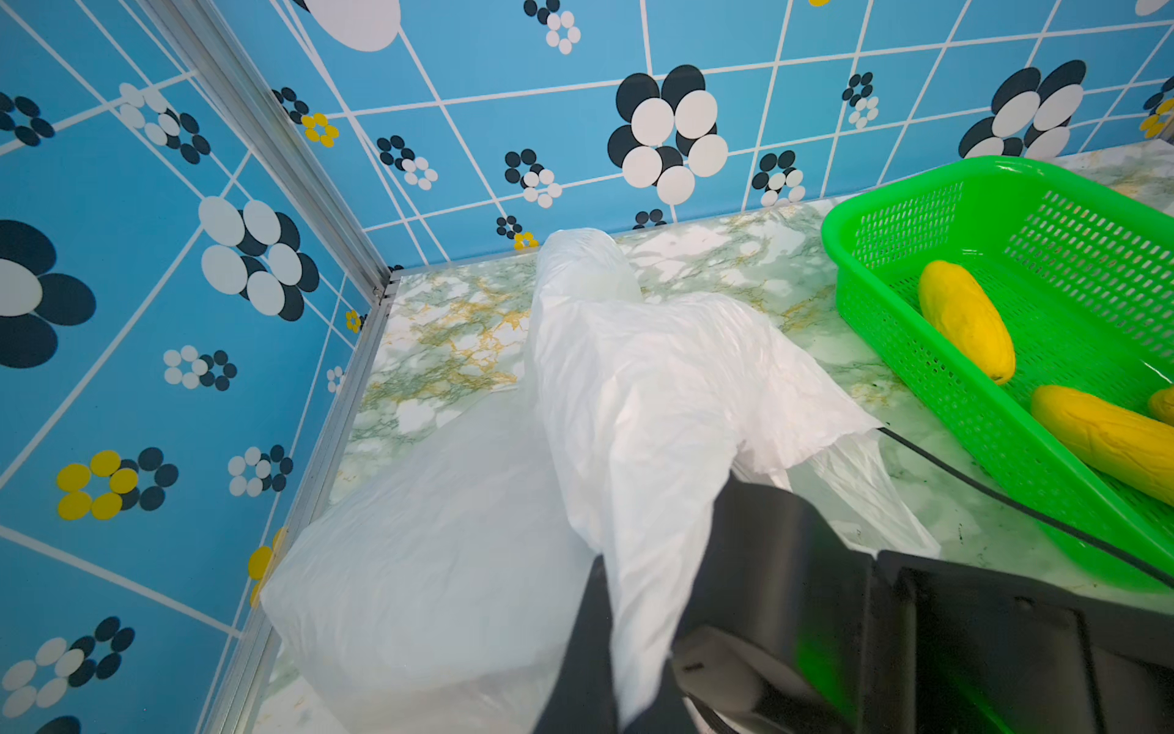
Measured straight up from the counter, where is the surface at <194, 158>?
about 21.6 cm
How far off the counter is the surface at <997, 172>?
about 8.9 cm
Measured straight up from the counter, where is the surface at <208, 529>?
about 2.9 cm
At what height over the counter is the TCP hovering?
about 26.3 cm
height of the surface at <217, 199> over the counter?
about 18.2 cm
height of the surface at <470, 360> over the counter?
about 0.0 cm
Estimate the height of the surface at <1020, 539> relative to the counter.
about 0.0 cm
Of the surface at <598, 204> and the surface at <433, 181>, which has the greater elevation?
the surface at <433, 181>
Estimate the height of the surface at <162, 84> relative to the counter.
about 26.8 cm
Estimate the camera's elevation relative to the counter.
about 36.7 cm
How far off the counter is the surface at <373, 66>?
about 23.2 cm
